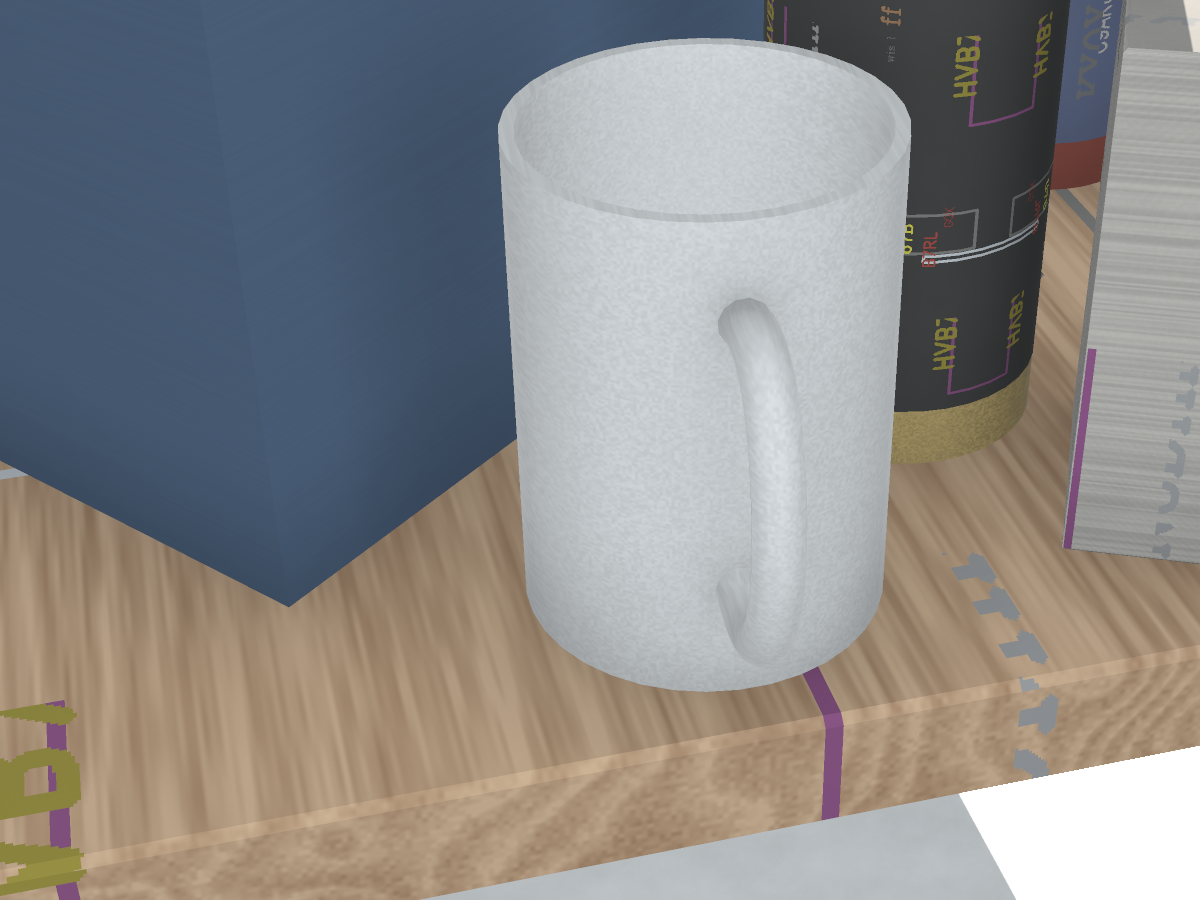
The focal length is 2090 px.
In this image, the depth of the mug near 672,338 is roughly 384 millimetres.
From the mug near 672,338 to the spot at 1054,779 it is 1229 millimetres.
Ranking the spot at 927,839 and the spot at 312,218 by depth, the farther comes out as the spot at 927,839.
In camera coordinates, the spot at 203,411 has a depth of 443 millimetres.
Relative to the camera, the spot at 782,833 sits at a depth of 1503 millimetres.
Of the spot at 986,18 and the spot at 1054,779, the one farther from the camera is the spot at 1054,779.
